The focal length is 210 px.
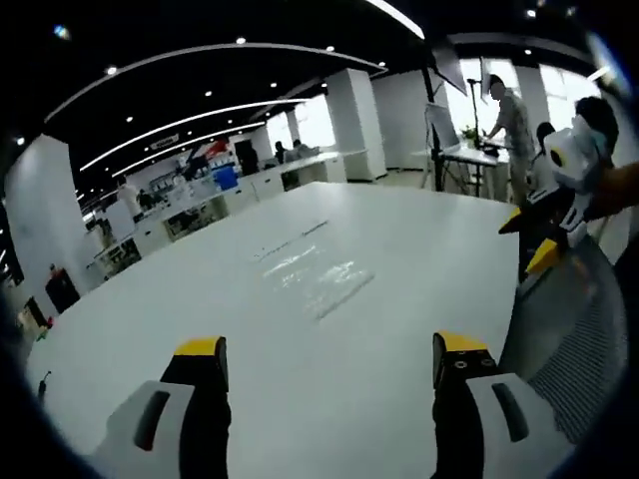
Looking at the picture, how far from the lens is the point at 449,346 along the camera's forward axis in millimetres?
80

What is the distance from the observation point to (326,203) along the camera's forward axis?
3.009 feet

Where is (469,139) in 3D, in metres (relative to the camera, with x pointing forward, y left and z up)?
(2.560, -2.328, 1.640)

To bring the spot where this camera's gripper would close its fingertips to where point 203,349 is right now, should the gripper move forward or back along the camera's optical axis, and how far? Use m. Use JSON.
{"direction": "back", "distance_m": 0.043}

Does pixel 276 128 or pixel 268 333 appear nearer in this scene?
pixel 268 333

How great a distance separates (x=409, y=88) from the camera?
3608 millimetres

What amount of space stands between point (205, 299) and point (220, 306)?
6.4 cm

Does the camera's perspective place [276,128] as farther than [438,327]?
Yes

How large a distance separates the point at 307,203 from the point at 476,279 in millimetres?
790

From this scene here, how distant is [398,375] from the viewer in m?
0.217

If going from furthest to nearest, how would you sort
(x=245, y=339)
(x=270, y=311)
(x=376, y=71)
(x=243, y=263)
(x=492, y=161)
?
(x=376, y=71) > (x=492, y=161) > (x=243, y=263) > (x=270, y=311) > (x=245, y=339)

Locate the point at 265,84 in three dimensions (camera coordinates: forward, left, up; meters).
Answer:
(3.850, 1.441, 3.683)

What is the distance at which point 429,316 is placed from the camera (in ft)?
0.951

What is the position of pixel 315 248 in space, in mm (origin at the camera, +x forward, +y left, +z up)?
(562, 30, -23)

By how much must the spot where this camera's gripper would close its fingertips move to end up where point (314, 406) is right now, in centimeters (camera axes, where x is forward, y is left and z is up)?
(7.4, 1.2, -15.1)

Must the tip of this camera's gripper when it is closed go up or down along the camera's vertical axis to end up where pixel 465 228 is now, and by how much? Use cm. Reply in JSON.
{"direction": "up", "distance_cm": 8.5}

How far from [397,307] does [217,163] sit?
594.2 centimetres

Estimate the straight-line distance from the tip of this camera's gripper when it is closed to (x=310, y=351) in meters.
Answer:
0.192

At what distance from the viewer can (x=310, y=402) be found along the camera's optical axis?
8.05 inches

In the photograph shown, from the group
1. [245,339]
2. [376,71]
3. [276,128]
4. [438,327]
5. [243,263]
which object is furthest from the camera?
[276,128]

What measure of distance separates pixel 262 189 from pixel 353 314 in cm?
237.2

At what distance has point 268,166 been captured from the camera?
371.8 centimetres

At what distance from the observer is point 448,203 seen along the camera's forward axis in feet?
2.229

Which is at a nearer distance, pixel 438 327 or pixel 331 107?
pixel 438 327

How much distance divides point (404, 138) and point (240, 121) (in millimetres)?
4741

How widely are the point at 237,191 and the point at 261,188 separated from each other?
1.009ft

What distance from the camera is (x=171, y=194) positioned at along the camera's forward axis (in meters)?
1.736
